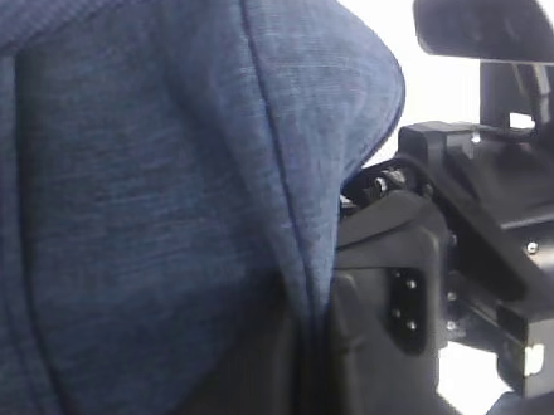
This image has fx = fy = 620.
What distance separates the spot at pixel [282, 335] from the spot at pixel [210, 384] (inches)? Tell me briefly. 0.6 inches
What distance separates the spot at pixel [173, 248] from the spot at pixel [317, 371] (inches)? Tell me briefly. 1.3 inches
What distance separates the spot at pixel [345, 360] from the spot at pixel [301, 320] (inches)? Tell me briefly. 0.6 inches
How far into the scene is the spot at pixel [345, 360], counting from the camera (inches)? Tell me briefly. Approximately 3.5 inches.
What's the distance from my viewpoint to the spot at pixel [317, 371] (inches)? Answer in a sentence. I'd estimate 4.0 inches.
What's the range from the camera to the spot at pixel [282, 335] (inches)? Tell me briefly. Estimated at 3.8 inches.
